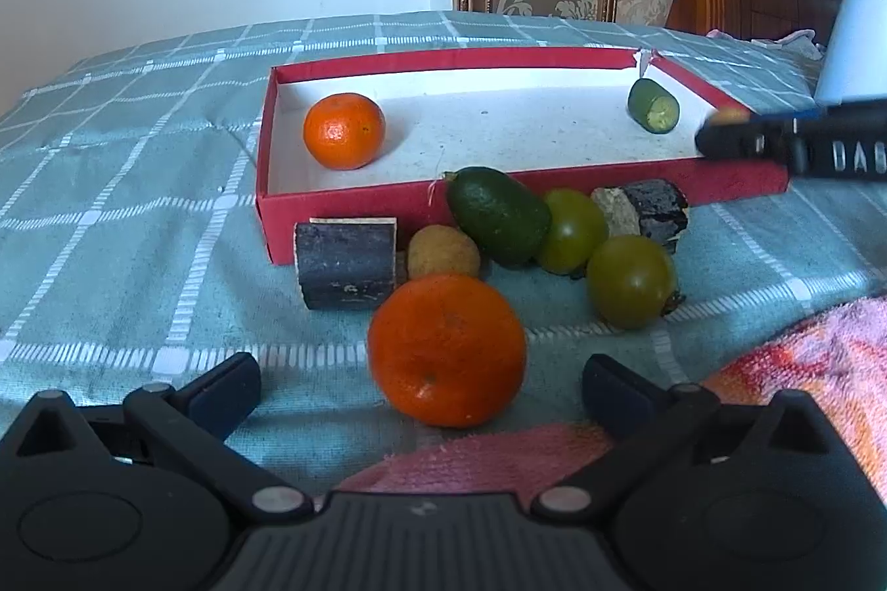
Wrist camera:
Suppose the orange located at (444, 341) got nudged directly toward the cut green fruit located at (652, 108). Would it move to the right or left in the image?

right

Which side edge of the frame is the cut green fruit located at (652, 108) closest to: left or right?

right

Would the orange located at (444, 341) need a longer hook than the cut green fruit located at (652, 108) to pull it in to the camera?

no

